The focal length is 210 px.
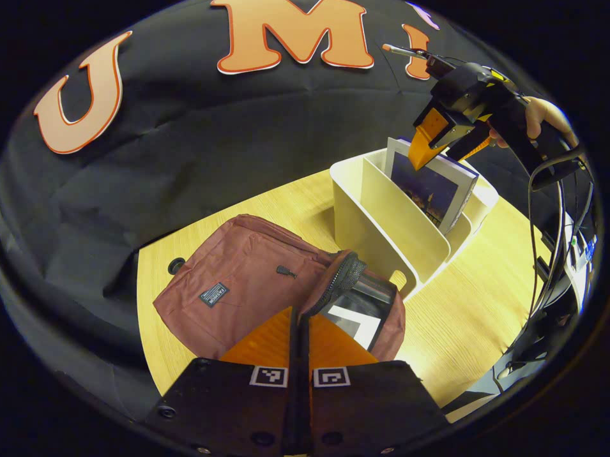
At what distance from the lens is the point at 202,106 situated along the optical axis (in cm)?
27.9

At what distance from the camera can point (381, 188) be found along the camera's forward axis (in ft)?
1.16

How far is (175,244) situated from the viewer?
1.591 ft

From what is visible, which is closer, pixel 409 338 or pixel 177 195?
pixel 409 338

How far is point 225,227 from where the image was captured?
367 mm

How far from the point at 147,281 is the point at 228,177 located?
387 millimetres

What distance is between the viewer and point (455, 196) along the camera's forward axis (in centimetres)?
23.3

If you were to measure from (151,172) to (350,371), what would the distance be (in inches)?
19.06

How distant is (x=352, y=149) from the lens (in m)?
0.59

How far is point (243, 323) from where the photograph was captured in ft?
0.93

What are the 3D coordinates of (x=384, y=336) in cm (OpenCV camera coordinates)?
(12.6, 18.5, 25.5)

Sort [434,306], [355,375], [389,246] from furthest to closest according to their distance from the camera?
[434,306]
[389,246]
[355,375]

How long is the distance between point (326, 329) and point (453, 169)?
0.27 m

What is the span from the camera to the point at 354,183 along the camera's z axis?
386 millimetres

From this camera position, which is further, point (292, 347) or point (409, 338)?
point (409, 338)

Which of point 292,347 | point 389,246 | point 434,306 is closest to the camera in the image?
point 292,347

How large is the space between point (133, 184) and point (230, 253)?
29.4 centimetres

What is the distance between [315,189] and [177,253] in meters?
0.44

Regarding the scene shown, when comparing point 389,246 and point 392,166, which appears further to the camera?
point 392,166

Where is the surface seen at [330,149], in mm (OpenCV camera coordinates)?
(77, -261, 547)

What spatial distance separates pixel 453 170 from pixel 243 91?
1.259 ft

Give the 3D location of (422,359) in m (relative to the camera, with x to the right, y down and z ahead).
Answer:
(0.208, 0.252, 0.236)

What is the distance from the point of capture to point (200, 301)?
0.28m
